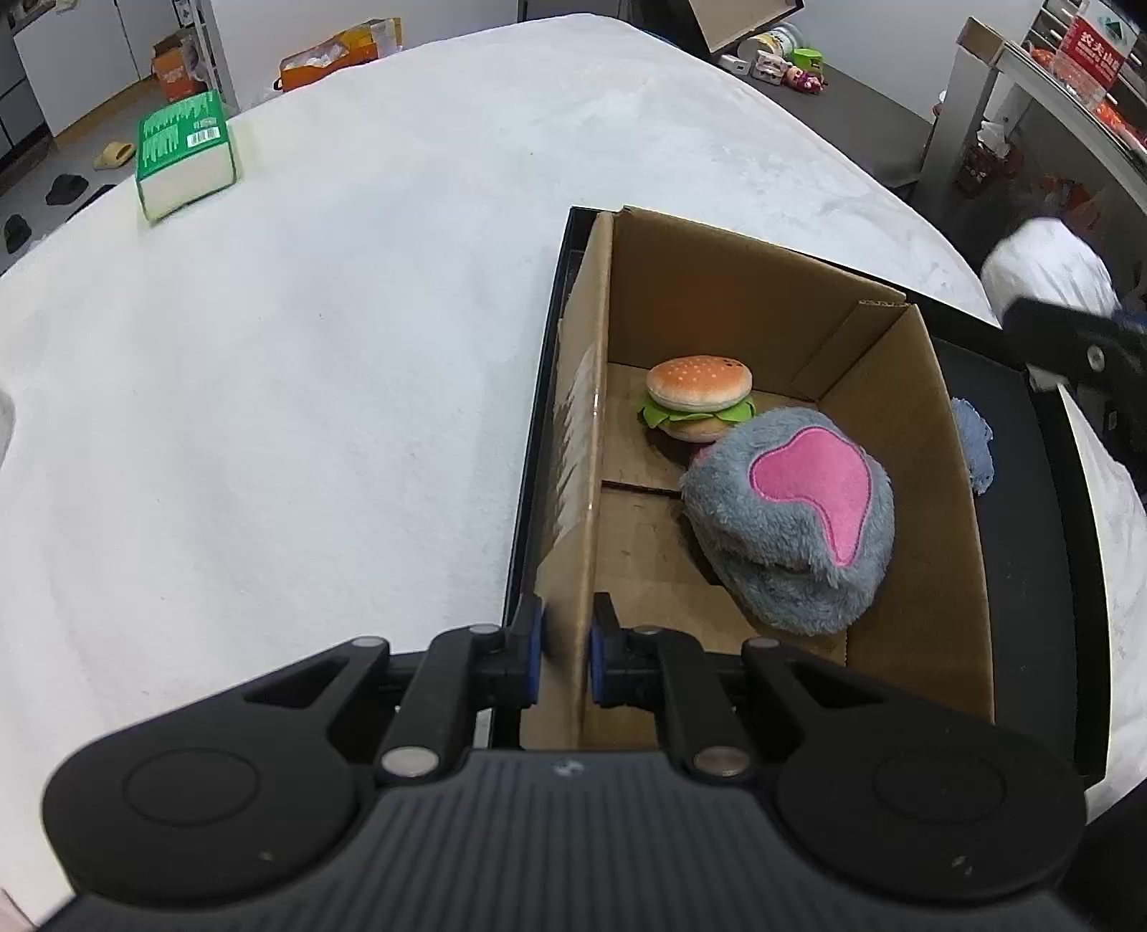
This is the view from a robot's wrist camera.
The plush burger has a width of four centimetres.
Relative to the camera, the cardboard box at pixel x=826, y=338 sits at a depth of twenty centimetres.
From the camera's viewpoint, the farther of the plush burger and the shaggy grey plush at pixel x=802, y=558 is the plush burger.
